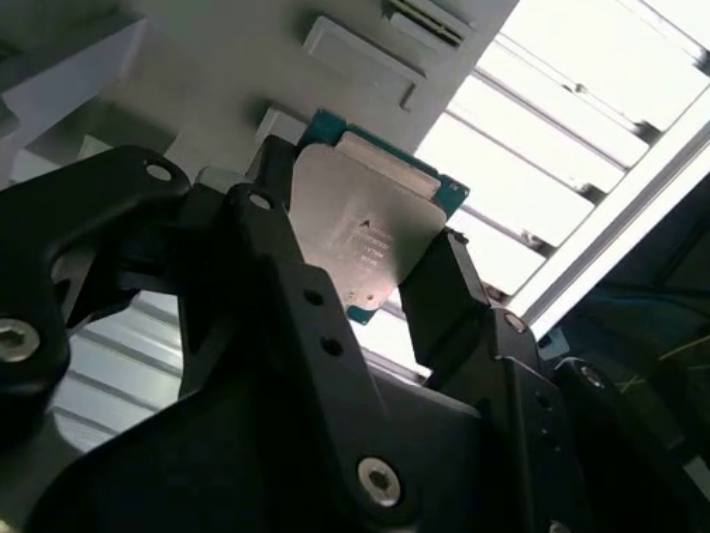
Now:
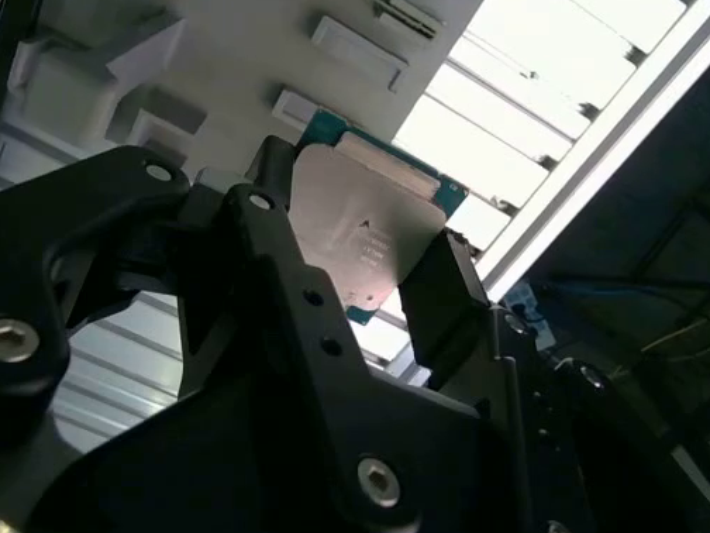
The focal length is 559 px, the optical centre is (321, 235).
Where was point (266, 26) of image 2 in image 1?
[247, 27]
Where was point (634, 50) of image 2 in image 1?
[708, 57]
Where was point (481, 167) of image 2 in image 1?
[511, 199]
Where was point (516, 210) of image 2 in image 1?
[552, 250]
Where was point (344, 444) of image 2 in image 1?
on the gripper
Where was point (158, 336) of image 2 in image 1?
[129, 385]
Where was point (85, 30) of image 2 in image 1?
[21, 32]
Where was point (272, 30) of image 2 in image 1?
[255, 33]
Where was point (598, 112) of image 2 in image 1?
[658, 134]
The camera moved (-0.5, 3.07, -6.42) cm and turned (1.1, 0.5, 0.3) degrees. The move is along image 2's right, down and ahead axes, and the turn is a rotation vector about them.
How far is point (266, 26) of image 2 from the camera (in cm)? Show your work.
Same point in image 1: (247, 27)
Lens distortion: small
Corrected for the turn = (247, 27) rotated by (-1.1, -0.5, -0.3) degrees = (242, 39)
Disparity in x = 242 - 266 = -24 px
Pixels from centre = 242 - 321 = -79 px
Depth = (focal length * move right - pixels from centre * move ahead) / disparity = (559 * (-0.5) - (-79) * (-6.42)) / (-24) = (-279.5 - 507.18) / (-24) = -786.68 / (-24) = 32.8 cm
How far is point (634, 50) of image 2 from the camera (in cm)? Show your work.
Same point in image 1: (708, 57)
Lens distortion: small
Corrected for the turn = (708, 57) rotated by (-1.1, -0.5, -0.3) degrees = (698, 68)
Disparity in x = 698 - 634 = 64 px
Pixels from centre = 698 - 321 = 377 px
Depth = (focal length * move right - pixels from centre * move ahead) / disparity = (559 * (-0.5) - 377 * (-6.42)) / 64 = (-279.5 - (-2420.34)) / 64 = 2140.84 / 64 = 33.5 cm
